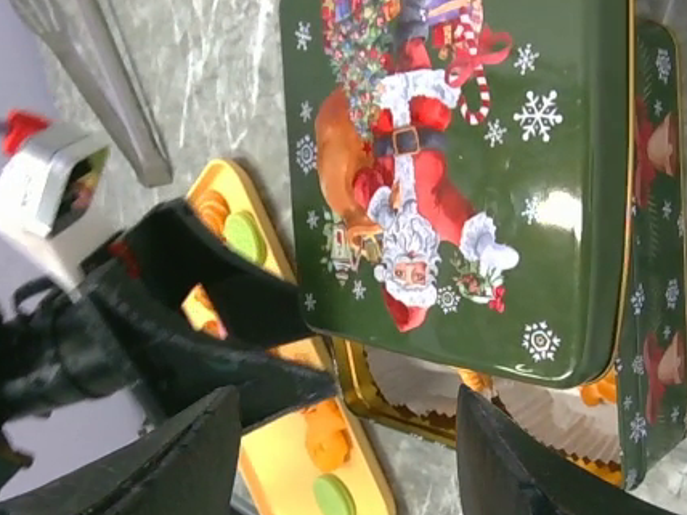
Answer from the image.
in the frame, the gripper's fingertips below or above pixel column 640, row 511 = above
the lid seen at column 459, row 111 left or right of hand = right
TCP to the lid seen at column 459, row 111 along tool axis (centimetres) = 12
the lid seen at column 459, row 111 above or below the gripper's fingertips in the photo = above
